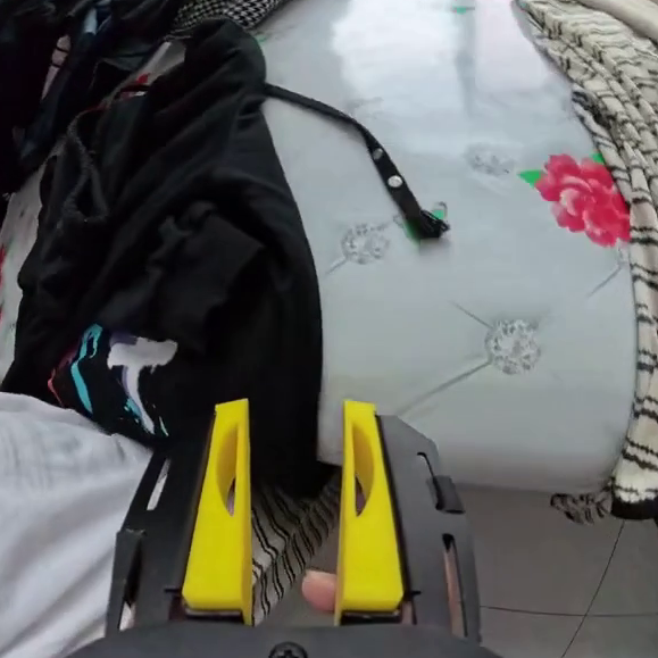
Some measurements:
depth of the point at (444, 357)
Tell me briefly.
26.4 cm or so.

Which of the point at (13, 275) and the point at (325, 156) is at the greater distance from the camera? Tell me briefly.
The point at (13, 275), it's more distant.

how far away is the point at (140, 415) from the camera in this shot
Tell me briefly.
I'd say 36.2 cm.

